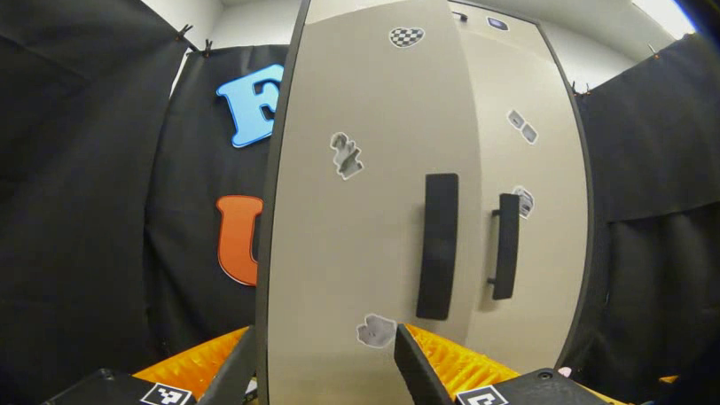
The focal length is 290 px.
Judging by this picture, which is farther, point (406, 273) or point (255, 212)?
point (255, 212)

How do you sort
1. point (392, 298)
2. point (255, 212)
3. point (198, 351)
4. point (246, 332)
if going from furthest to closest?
1. point (255, 212)
2. point (392, 298)
3. point (246, 332)
4. point (198, 351)

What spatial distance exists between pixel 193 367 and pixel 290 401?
329mm

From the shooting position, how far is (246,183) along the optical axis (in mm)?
835

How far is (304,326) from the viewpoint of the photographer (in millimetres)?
315

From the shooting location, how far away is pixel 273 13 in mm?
1351

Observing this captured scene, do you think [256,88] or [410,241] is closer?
[410,241]

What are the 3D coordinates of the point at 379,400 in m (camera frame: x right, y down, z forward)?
(0.031, 0.286, 0.279)

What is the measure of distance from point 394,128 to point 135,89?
820 mm

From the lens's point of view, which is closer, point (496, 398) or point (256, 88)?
point (496, 398)

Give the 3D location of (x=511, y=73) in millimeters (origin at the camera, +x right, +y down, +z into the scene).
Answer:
(240, -226, 355)

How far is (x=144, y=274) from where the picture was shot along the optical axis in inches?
25.50

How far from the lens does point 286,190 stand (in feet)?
1.132

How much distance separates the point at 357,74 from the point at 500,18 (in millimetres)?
391

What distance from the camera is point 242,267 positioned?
769 mm

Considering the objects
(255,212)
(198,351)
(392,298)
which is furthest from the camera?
(255,212)

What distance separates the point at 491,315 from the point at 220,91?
1065mm

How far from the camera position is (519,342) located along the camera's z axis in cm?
30.4

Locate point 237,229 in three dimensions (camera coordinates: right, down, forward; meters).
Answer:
(-0.368, 0.091, 0.792)

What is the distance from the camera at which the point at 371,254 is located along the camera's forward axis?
0.309 m

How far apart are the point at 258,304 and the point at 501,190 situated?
353 mm

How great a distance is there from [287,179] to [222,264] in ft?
1.879

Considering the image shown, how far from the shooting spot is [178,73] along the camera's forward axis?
804 millimetres
